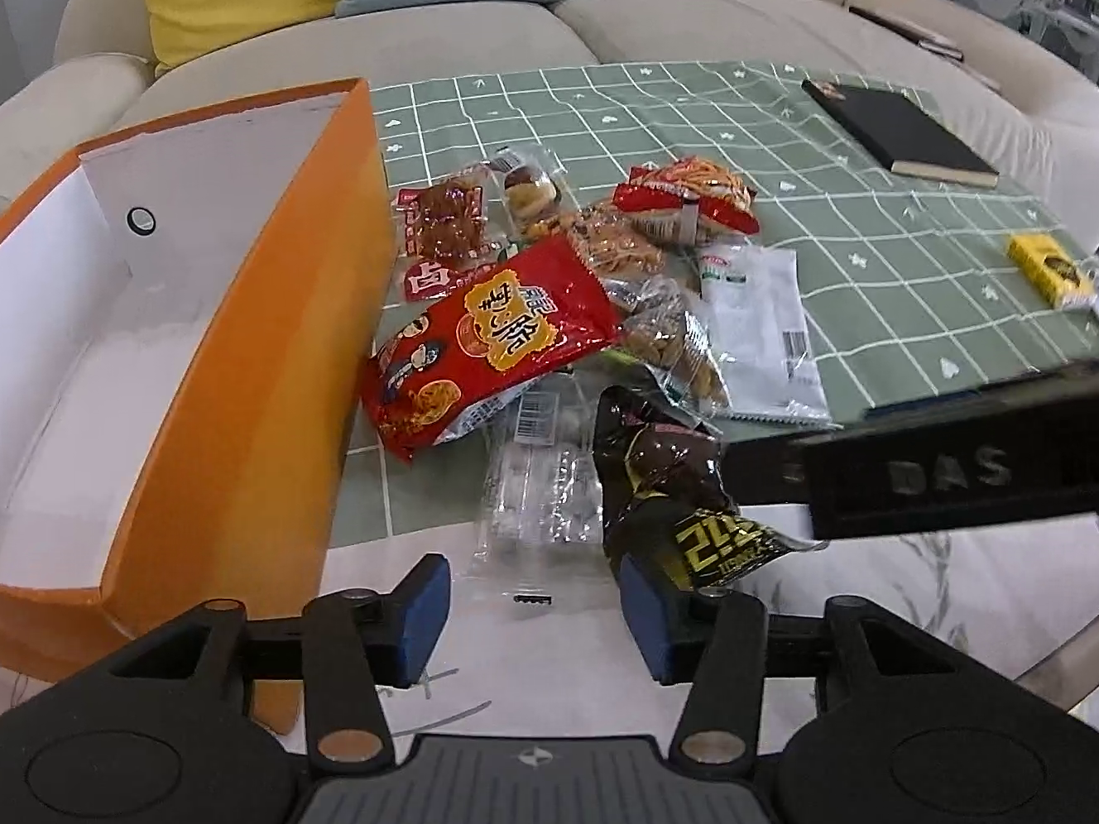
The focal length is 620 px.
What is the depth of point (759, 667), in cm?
7.5
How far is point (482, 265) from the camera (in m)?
0.348
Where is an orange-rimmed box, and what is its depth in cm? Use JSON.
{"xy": [110, 418], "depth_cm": 28.9}
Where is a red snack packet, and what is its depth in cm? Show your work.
Position in the image: (533, 313)
Opposite edges: (369, 416), (594, 276)
Apparent size = √((594 − 369)² + (416 − 276)²) = 265 px
Physical size ≈ 11.5 cm
Distance from the camera = focal length × physical size / apparent size = 620 × 11.5 / 265 = 26.9 cm
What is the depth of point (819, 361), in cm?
30.0
